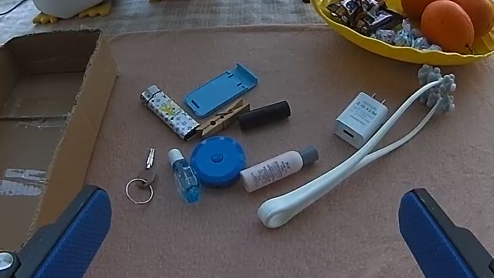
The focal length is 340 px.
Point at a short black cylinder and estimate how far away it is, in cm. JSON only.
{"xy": [265, 115], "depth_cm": 33.4}
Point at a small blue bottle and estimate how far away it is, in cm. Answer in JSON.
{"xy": [183, 181], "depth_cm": 27.1}
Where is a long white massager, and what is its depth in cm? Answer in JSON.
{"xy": [355, 156], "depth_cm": 28.5}
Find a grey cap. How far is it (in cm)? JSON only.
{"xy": [309, 155], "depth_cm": 29.9}
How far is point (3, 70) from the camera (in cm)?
36.2
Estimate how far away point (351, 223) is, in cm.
26.6
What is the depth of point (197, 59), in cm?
41.0
